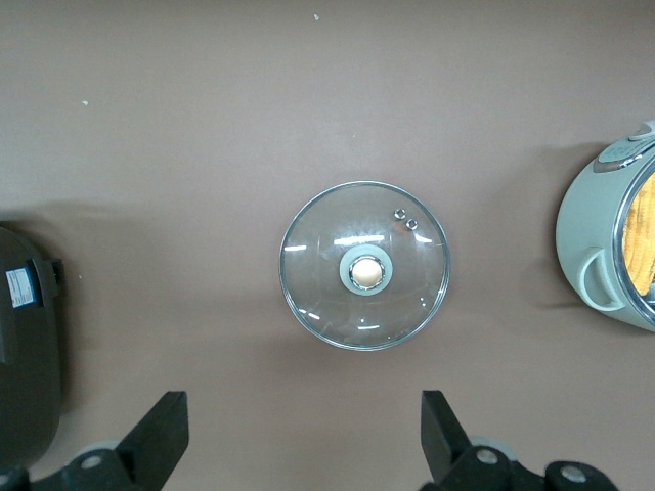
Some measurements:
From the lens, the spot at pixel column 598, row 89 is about 52.6 centimetres away.
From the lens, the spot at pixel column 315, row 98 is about 53.5 centimetres away.
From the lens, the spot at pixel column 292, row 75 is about 53.3 centimetres away.
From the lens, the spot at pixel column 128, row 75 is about 53.7 centimetres away.
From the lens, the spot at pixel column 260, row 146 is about 54.3 centimetres away.
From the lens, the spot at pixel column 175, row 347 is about 57.5 centimetres away.
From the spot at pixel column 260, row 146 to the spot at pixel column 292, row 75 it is 10.5 centimetres.
